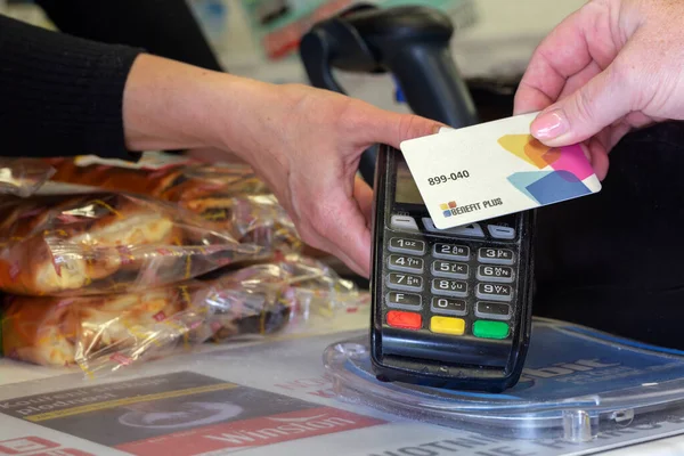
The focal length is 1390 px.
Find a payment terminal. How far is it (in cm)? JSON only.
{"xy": [446, 292], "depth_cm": 72.3}
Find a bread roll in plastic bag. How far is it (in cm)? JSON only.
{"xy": [198, 196], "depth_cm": 92.4}
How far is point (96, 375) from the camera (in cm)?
79.3
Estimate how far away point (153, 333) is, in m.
0.828
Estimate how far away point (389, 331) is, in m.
0.715
